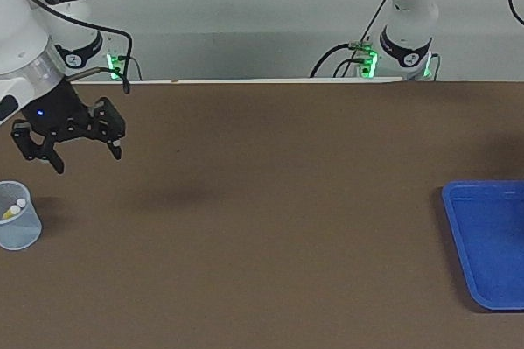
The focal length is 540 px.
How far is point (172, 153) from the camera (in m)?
1.117
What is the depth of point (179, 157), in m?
1.112
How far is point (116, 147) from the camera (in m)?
0.798
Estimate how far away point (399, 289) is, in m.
0.951
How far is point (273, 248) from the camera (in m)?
0.993
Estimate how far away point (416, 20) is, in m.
1.228
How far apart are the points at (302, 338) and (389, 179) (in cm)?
38.3
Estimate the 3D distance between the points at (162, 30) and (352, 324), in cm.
134.2
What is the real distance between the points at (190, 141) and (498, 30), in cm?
138.8
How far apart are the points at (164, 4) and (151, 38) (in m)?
0.156
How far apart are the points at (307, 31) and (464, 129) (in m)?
0.914
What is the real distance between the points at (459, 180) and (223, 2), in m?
1.087
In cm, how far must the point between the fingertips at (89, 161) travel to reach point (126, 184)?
25.1
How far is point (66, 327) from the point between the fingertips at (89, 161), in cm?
29.2
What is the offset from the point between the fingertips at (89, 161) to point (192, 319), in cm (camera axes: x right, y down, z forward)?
14.8, 26.5, 8.7
